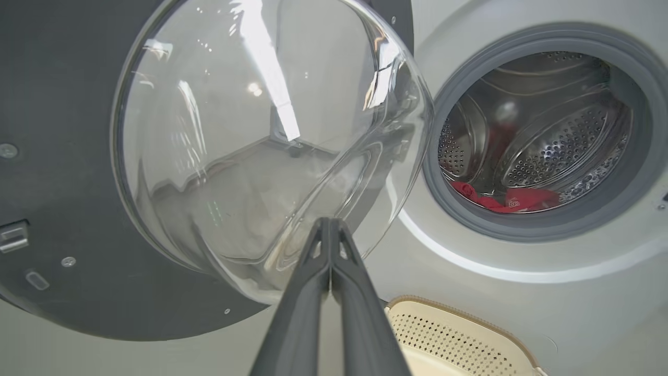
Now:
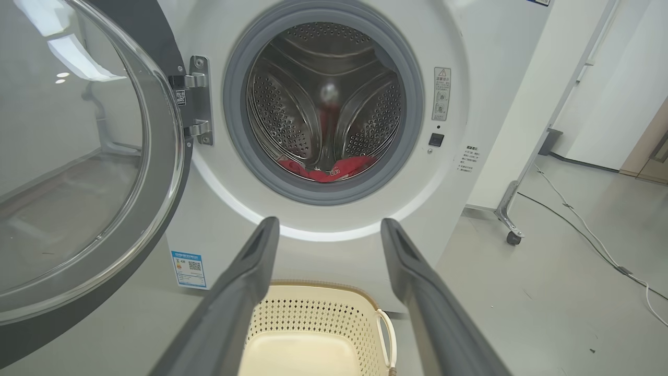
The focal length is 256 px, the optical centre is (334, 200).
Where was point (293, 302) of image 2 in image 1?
[429, 323]
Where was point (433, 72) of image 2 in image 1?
out of view
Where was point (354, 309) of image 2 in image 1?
[500, 355]
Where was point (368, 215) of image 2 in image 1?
[547, 262]
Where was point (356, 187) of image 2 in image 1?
[545, 228]
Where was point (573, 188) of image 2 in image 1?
out of view
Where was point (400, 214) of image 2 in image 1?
[589, 271]
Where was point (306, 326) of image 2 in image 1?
[438, 352]
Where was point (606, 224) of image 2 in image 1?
out of view
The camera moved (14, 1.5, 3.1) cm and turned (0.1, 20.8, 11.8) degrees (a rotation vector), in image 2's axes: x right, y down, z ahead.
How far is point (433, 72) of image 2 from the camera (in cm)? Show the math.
Same point in image 1: out of view, so can't triangulate
Depth by eye ~ 38.4 cm
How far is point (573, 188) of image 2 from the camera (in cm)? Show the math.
Same point in image 1: out of view, so can't triangulate
Depth by eye ~ 192.6 cm
